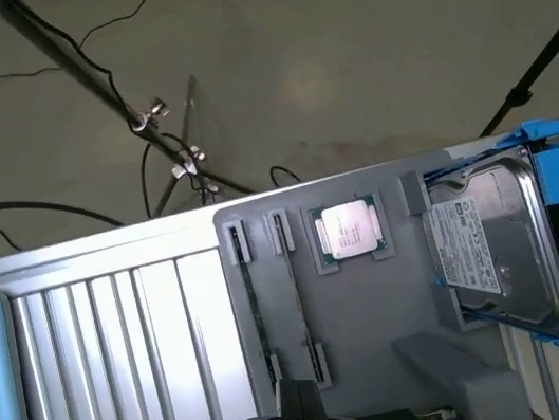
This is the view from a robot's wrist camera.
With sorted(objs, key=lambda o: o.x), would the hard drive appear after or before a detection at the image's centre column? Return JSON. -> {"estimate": "after"}
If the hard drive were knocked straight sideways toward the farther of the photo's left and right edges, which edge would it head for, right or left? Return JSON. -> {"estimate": "left"}
